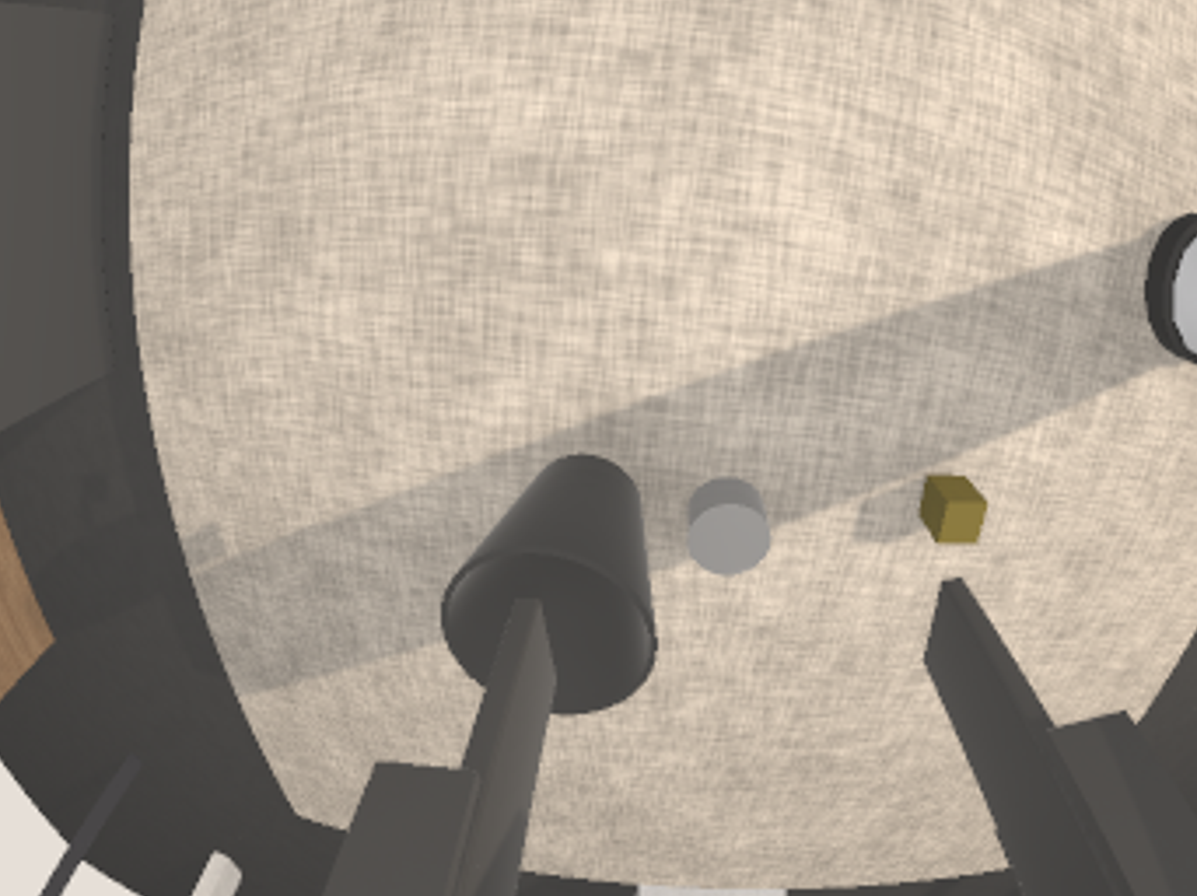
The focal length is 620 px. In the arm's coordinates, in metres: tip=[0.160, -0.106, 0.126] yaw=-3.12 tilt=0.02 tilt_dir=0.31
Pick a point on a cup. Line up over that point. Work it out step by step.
Cup: pixel (568, 593)
Spot straight below the gripper: (709, 356)
Error right in the image ≈ -0.075 m
Error up in the image ≈ -0.109 m
Image right, in the arm's axes = (cos(yaw), sin(yaw)) = (cos(-3.12), sin(-3.12)) = (-1.000, -0.022)
Image up, in the arm's axes = (-sin(yaw), cos(yaw)) = (0.022, -1.000)
Move = error right · image right + error up · image up = -0.075 · (-1.000, -0.022) + (-0.109) · (0.022, -1.000) = (0.073, 0.111) m
New position = tip + move = (0.160, -0.106) + (0.073, 0.111) = (0.233, 0.005) m
Distance to move = √(0.073² + 0.111²) = 0.133 m
Lined up to begin with (within 0.02 m)? 0.133 ≥ 0.02, so no
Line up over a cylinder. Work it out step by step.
Cylinder: pixel (726, 526)
Spot straight below the gripper: (709, 356)
Error right in the image ≈ 0.005 m
Error up in the image ≈ -0.077 m
Image right, in the arm's axes = (cos(yaw), sin(yaw)) = (cos(-3.12), sin(-3.12)) = (-1.000, -0.022)
Image up, in the arm's axes = (-sin(yaw), cos(yaw)) = (0.022, -1.000)
Move = error right · image right + error up · image up = 0.005 · (-1.000, -0.022) + (-0.077) · (0.022, -1.000) = (-0.007, 0.077) m
New position = tip + move = (0.160, -0.106) + (-0.007, 0.077) = (0.153, -0.029) m
Distance to move = √((-0.007)² + 0.077²) = 0.077 m
Lined up to begin with (within 0.02 m)? 0.077 ≥ 0.02, so no
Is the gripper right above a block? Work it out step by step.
Block: pixel (953, 509)
Spot straight below the gripper: (709, 356)
Error right in the image ≈ 0.122 m
Error up in the image ≈ -0.071 m
Image right, in the arm's axes = (cos(yaw), sin(yaw)) = (cos(-3.12), sin(-3.12)) = (-1.000, -0.022)
Image up, in the arm's axes = (-sin(yaw), cos(yaw)) = (0.022, -1.000)
Move = error right · image right + error up · image up = 0.122 · (-1.000, -0.022) + (-0.071) · (0.022, -1.000) = (-0.124, 0.068) m
New position = tip + move = (0.160, -0.106) + (-0.124, 0.068) = (0.036, -0.038) m
Distance to move = √((-0.124)² + 0.068²) = 0.141 m
Lined up (within 0.02 m)? 0.141 ≥ 0.02, so no
